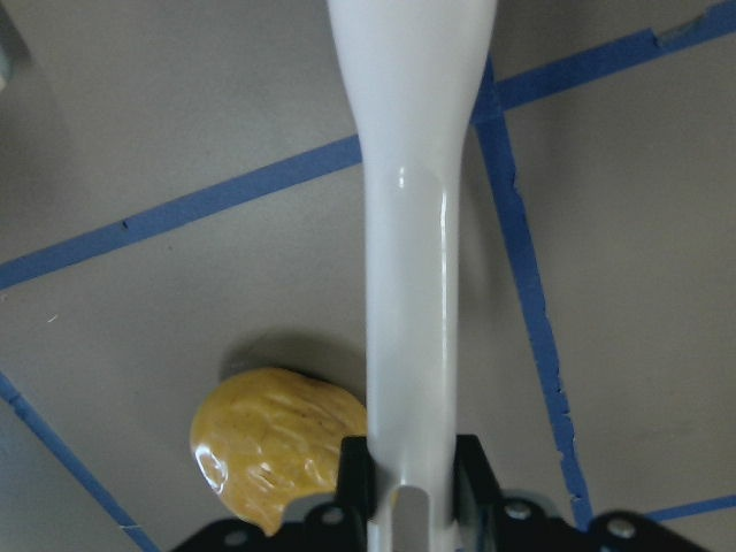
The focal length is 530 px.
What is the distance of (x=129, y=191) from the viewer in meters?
0.194

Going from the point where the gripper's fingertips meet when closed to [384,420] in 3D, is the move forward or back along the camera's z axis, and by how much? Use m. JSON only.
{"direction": "back", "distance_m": 0.024}

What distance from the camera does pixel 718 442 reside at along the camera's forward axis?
25.4 centimetres

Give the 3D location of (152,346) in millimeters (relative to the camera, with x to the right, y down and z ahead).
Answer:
(-96, 32, 230)

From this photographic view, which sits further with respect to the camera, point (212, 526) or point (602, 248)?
point (602, 248)

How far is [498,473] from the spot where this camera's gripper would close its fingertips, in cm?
12.7

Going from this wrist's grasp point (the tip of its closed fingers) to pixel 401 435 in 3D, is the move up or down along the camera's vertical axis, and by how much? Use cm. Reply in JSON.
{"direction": "up", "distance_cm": 1.9}

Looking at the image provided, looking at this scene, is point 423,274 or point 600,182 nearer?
point 423,274

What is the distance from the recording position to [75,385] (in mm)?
242

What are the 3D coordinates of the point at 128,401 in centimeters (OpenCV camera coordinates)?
(-11.5, 6.0, 24.7)

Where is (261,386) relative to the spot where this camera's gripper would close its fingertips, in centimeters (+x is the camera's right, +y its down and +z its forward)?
(-5.5, -1.5, 4.9)

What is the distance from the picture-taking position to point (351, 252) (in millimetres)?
206

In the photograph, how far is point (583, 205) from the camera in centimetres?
19.4

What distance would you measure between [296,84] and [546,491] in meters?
0.232

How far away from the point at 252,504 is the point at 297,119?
0.145 meters

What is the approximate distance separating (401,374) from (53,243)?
154mm

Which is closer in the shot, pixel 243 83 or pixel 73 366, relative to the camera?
pixel 243 83

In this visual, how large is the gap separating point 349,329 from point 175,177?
0.299 ft

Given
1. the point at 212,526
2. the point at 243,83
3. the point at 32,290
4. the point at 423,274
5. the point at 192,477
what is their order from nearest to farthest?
1. the point at 212,526
2. the point at 423,274
3. the point at 243,83
4. the point at 32,290
5. the point at 192,477

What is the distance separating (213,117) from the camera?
18.0 centimetres

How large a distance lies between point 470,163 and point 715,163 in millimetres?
86

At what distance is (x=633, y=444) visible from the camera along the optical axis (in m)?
0.256

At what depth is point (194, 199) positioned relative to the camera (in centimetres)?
19.5

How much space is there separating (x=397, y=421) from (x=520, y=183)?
3.96 inches

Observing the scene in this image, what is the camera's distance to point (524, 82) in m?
0.173

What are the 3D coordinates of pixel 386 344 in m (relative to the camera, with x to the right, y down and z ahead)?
(0.003, 0.018, 0.135)

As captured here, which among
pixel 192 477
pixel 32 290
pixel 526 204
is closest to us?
pixel 526 204
